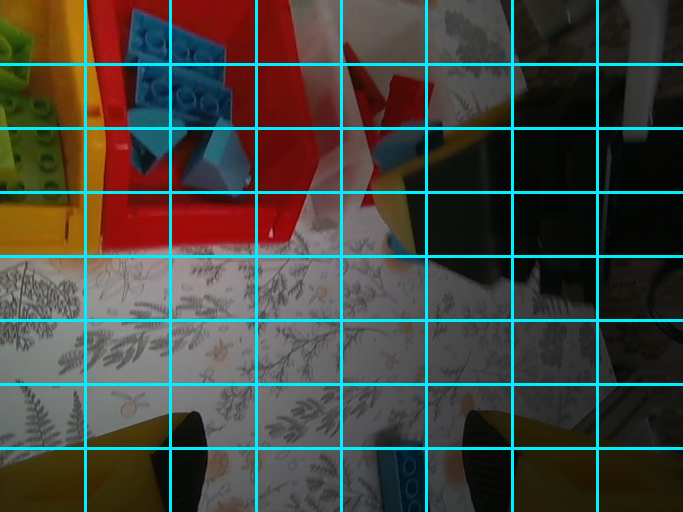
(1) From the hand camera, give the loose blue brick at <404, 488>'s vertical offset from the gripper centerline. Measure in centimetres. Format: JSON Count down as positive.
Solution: {"down_cm": 22.4}
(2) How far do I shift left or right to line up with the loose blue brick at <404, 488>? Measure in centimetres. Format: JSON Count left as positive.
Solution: {"left_cm": -5.7}
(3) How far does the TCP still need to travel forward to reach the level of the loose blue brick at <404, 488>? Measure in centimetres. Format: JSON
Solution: {"estimate_cm": 15.9}
